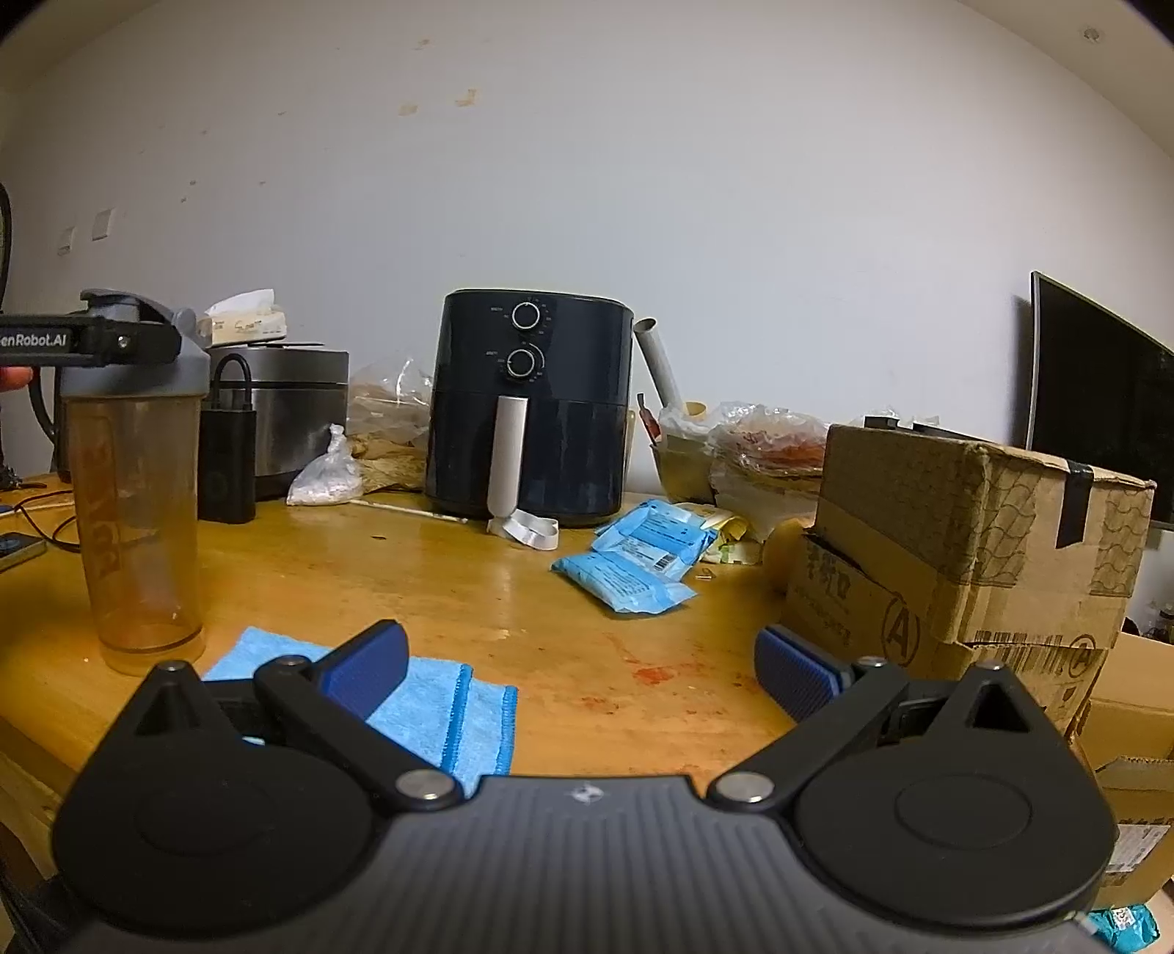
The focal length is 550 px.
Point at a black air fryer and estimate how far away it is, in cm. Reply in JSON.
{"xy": [560, 352], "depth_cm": 64.1}
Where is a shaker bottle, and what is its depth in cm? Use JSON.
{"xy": [132, 419], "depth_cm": 19.8}
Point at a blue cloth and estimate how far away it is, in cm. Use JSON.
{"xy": [450, 717], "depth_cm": 23.9}
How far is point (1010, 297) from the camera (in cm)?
101.5
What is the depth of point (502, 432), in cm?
60.0
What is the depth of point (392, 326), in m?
1.083
